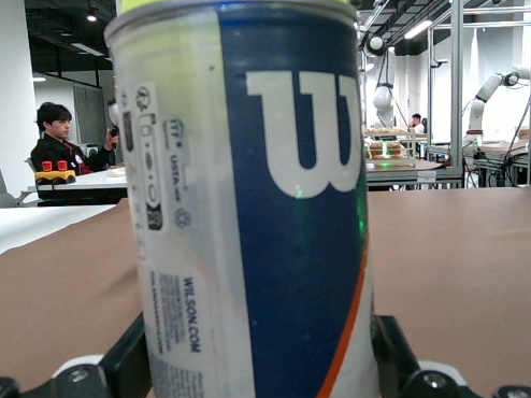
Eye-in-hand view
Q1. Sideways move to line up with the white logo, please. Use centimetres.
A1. The left/right gap between the gripper fingers and the white logo measures 1.2 cm to the right.

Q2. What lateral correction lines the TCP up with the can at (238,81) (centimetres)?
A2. The lateral offset of the can from the gripper fingertips is 0.2 cm to the left.

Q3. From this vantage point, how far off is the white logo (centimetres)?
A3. The estimated depth of the white logo from the camera is 10.1 cm.

